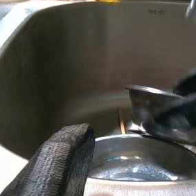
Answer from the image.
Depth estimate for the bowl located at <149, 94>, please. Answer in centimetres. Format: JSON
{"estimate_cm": 26.8}
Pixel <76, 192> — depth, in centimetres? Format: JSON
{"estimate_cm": 8.5}
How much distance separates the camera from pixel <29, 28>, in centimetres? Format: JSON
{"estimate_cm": 35.3}
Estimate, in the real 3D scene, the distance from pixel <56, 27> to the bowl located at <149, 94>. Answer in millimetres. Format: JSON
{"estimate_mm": 230}
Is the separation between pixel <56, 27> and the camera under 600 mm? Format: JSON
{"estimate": true}
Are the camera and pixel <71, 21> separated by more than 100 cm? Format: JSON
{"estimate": false}
